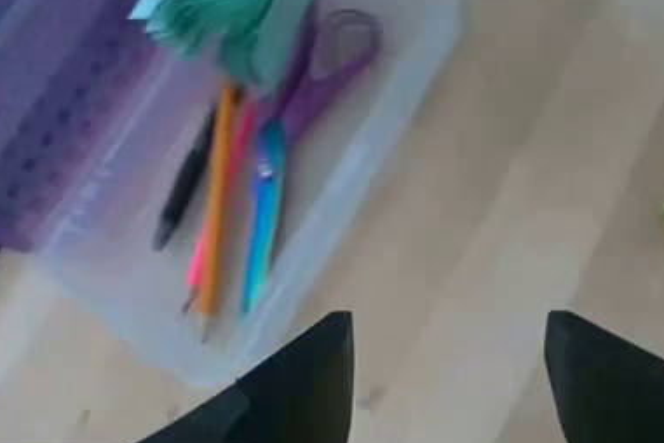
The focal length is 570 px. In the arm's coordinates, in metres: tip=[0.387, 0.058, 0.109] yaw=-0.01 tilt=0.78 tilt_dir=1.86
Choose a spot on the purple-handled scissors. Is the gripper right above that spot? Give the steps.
Purple-handled scissors: at (340, 42)
Spot straight below the gripper: (515, 403)
Offset right in the picture ~ -0.071 m
Offset up in the picture ~ 0.173 m
Picture right, in the arm's axes = (cos(yaw), sin(yaw)) = (cos(-0.01), sin(-0.01)) = (1.000, -0.010)
Picture up, in the arm's axes = (-sin(yaw), cos(yaw)) = (0.010, 1.000)
Move = offset right * picture right + offset up * picture up = -0.071 * (1.000, -0.010) + 0.173 * (0.010, 1.000) = (-0.069, 0.174) m
New position = tip + move = (0.387, 0.058) + (-0.069, 0.174) = (0.318, 0.232) m
Distance to move = sqrt((-0.069)**2 + 0.174**2) = 0.187 m
Lined up (within 0.02 m)? 0.187 >= 0.02, so no
